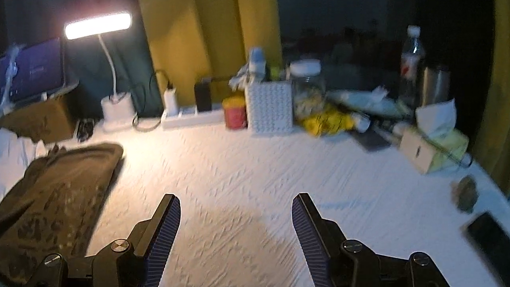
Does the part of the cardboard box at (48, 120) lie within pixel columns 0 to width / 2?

yes

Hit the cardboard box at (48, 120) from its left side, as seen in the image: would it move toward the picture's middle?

yes

